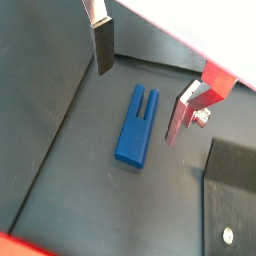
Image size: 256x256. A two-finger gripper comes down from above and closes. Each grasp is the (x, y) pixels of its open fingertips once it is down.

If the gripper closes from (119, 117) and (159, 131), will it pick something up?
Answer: Yes

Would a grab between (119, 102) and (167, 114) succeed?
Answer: Yes

